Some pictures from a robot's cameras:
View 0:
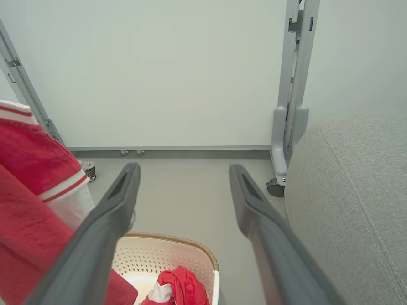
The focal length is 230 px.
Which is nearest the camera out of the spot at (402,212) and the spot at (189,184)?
The spot at (402,212)
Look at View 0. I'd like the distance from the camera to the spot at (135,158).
Around 101.9 cm
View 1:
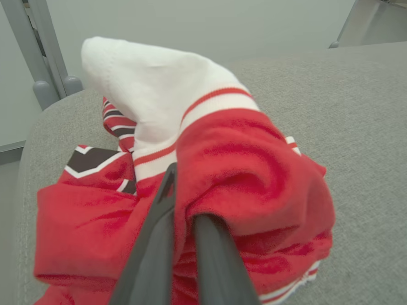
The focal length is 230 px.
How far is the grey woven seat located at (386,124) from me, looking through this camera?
Around 25.7 cm
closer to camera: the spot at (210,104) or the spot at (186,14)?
The spot at (210,104)
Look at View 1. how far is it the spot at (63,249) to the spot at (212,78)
Around 10.1 cm
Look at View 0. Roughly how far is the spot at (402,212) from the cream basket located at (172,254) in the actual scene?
Around 42.1 cm
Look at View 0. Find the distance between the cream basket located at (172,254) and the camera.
Around 51.8 cm
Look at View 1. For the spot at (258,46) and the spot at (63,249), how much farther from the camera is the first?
Around 63.8 cm
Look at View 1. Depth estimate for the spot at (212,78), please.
Around 10.2 cm
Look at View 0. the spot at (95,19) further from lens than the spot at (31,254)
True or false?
True
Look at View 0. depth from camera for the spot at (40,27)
Around 69.8 cm
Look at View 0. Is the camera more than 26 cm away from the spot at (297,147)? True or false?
True
